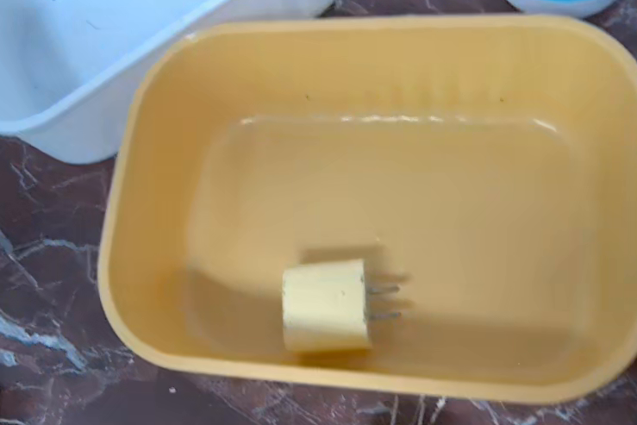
1. The pale yellow plug at (327,300) width? (in cm) Just the number.
4.2
